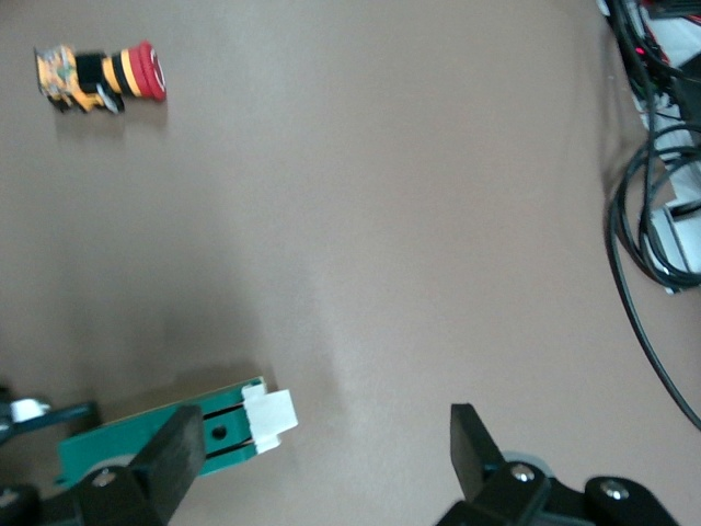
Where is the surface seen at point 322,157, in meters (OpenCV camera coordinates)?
(-0.025, -0.086, 0.338)

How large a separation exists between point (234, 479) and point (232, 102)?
27.7 centimetres

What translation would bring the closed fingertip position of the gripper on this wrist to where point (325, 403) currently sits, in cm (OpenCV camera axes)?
(-0.9, 4.0, 14.0)

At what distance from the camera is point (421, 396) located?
0.32 m

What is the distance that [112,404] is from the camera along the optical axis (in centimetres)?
27.7

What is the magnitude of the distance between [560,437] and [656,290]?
0.531ft

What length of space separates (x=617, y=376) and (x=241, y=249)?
32.4cm

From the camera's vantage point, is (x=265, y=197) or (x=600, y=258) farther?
(x=600, y=258)

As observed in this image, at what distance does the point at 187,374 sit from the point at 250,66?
0.799 feet

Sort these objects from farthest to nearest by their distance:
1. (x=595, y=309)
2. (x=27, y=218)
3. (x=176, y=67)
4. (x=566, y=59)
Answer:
1. (x=566, y=59)
2. (x=595, y=309)
3. (x=176, y=67)
4. (x=27, y=218)

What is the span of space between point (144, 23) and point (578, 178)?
0.39m

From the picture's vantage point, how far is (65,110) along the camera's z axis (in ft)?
1.00

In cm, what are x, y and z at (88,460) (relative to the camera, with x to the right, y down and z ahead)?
(-15.4, 11.4, 24.3)

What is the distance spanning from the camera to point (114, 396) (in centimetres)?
27.8

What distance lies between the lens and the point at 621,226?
1.232ft

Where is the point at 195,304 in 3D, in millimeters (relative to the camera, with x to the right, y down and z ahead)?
(-112, 28, 299)

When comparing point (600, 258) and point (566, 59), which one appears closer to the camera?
point (600, 258)

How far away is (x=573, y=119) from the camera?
393mm

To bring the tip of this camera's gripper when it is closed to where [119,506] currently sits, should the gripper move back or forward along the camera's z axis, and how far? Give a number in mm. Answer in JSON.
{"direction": "back", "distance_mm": 69}

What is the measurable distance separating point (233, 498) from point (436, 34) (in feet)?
1.34

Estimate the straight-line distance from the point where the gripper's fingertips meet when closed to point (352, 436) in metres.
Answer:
0.15

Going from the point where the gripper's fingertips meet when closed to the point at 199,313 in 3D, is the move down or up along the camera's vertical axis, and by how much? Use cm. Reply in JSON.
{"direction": "up", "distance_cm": 2.5}

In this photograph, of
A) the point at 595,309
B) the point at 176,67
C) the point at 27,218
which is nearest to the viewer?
the point at 27,218

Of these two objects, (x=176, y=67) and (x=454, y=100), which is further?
(x=454, y=100)

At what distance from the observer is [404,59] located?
0.37 m

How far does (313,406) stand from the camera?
11.88 inches

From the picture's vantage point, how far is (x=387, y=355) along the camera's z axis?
318 millimetres
